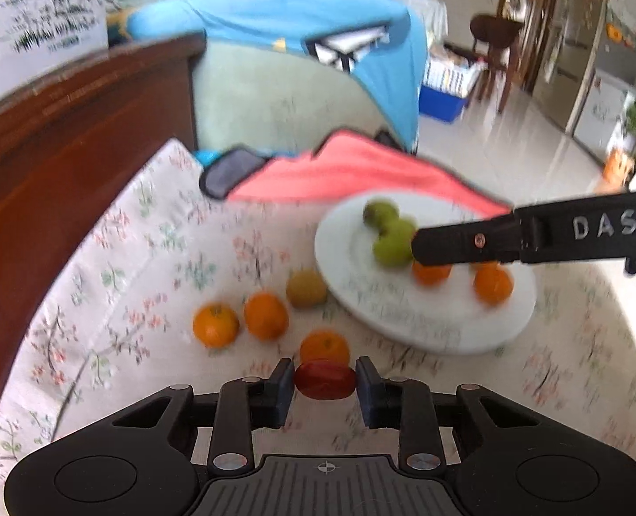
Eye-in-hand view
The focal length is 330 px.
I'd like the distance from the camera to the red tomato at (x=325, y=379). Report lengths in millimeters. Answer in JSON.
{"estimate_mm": 129}
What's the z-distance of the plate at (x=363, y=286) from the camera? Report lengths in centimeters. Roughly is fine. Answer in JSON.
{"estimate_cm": 25}
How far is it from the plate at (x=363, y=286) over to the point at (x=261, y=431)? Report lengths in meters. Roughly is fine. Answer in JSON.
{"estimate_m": 0.13}
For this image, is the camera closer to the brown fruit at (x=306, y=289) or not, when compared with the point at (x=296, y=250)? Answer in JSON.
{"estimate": true}
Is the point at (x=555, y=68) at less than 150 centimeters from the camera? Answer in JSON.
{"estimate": false}
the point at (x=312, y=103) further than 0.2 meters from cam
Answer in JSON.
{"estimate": true}
